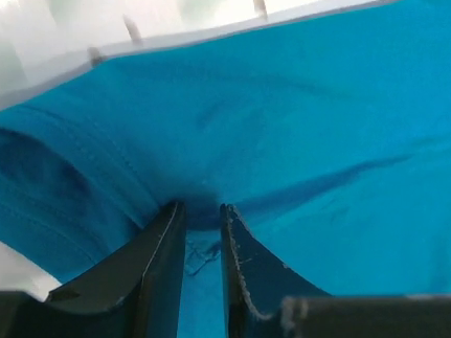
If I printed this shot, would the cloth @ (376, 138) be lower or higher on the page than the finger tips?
higher
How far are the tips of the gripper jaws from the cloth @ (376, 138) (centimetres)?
8 centimetres
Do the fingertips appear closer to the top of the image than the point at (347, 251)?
yes
